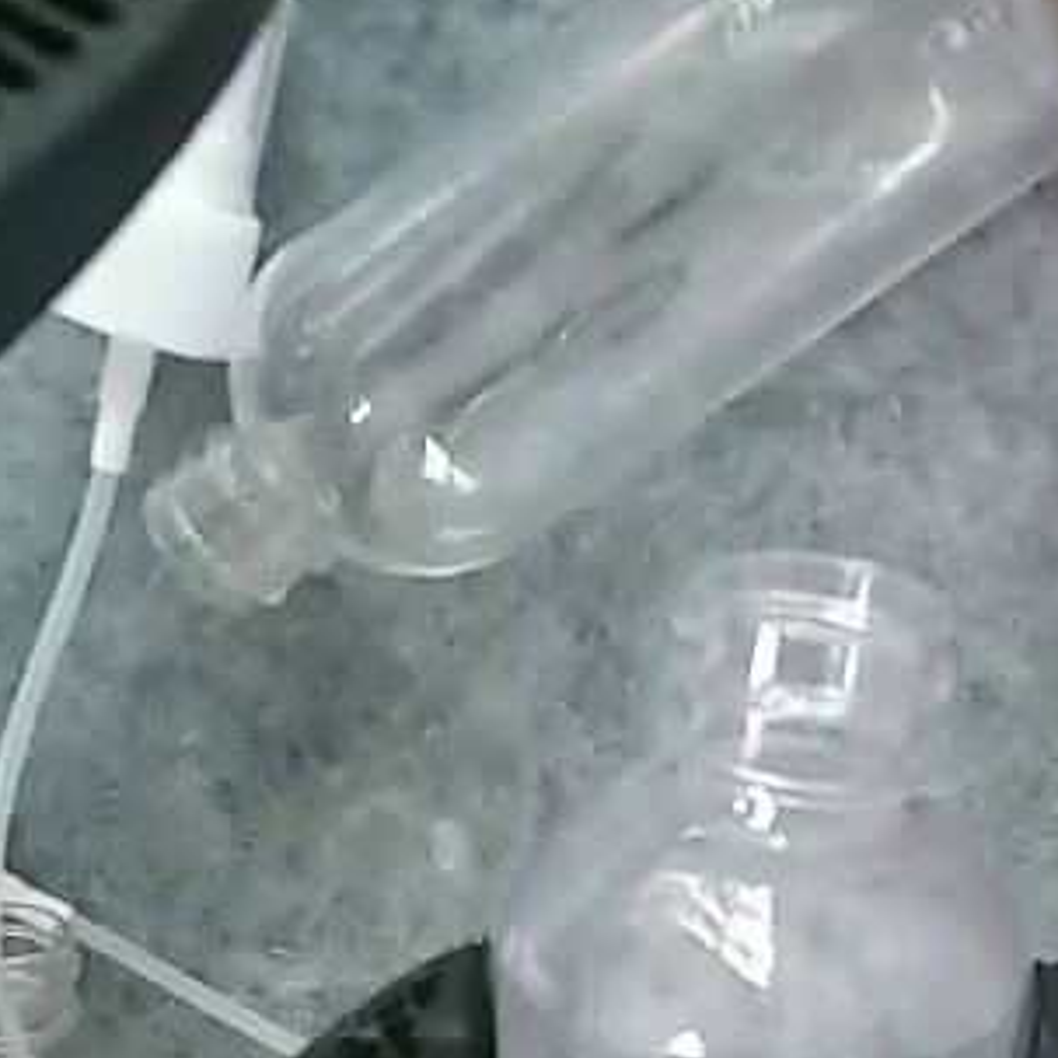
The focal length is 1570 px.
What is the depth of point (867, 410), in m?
0.206
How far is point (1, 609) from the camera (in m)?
0.213
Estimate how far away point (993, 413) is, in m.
0.206
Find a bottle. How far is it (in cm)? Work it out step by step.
Pixel: (801, 103)
Opposite edges: (493, 106), (711, 410)
Span in the image = √((711 - 493)² + (410 - 106)²) = 374 px
Actual span ≈ 4.4 cm
Distance = focal length × actual span / span in the image = 1570 × 4.4 / 374 = 18.5 cm
